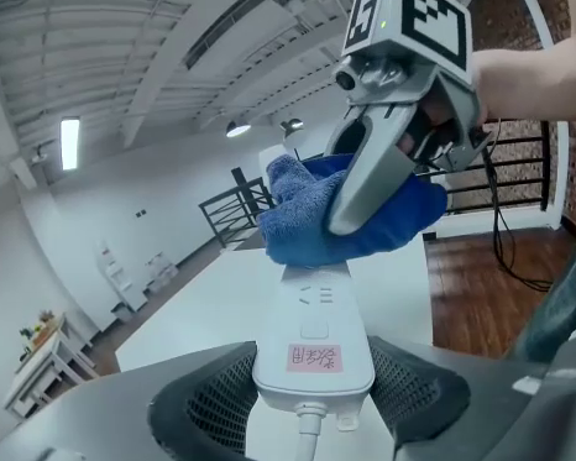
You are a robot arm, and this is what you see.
distance the surface at (291, 147) and the strip located at (313, 320)
I need it in inches. -> Roughly 35.3 in.
What's the z-distance of the strip located at (313, 320) from the camera (inches)? -> 3.8 in from the camera.
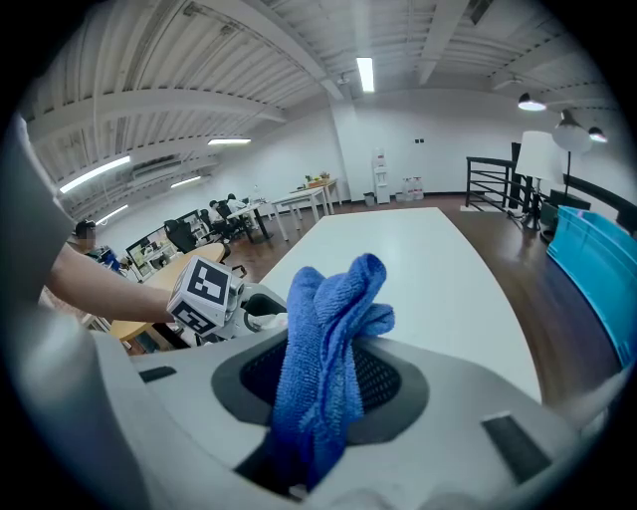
distance the surface at (311, 173) and the cloth located at (327, 339)
I need it in inches. -> Roughly 172.2 in.
What's the z-distance of the surface at (299, 255) from the camera (inches)? -> 20.3 in from the camera.
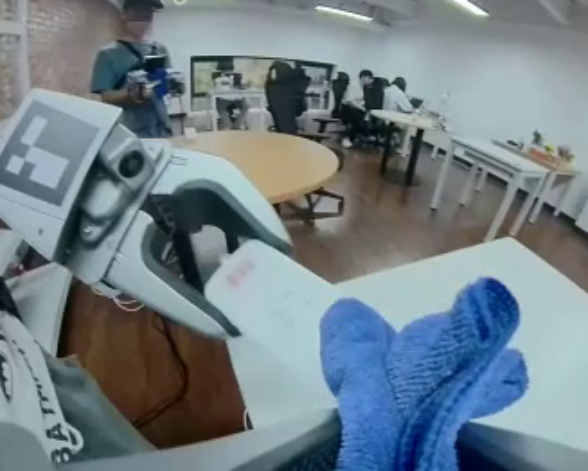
distance the cloth located at (405, 417) and the strip located at (270, 293)
I need it in inches. -> Roughly 4.6 in.
What's the z-distance of the surface at (263, 362) from the camera (inches)? -> 14.3 in from the camera.
